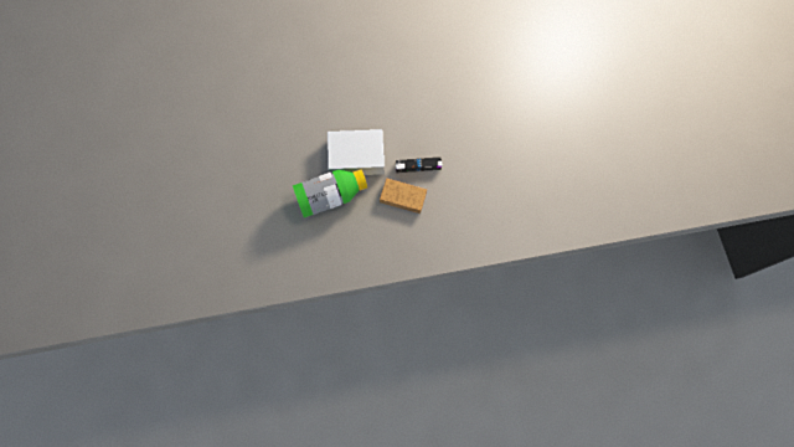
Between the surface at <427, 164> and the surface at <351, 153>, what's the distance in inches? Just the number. 5
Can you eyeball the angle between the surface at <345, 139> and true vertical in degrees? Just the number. 90
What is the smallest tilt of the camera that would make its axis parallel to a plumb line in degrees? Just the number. 18
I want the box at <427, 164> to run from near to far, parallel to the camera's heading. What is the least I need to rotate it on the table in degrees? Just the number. 83
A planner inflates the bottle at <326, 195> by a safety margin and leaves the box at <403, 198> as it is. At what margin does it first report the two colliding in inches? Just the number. 1
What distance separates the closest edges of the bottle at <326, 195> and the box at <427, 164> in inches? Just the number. 2
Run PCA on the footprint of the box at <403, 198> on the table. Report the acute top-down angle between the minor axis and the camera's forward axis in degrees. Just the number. 16
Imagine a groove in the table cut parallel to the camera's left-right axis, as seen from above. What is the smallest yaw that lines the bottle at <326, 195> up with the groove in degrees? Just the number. 21
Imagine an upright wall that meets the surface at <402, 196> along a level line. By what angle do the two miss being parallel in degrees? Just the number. 90
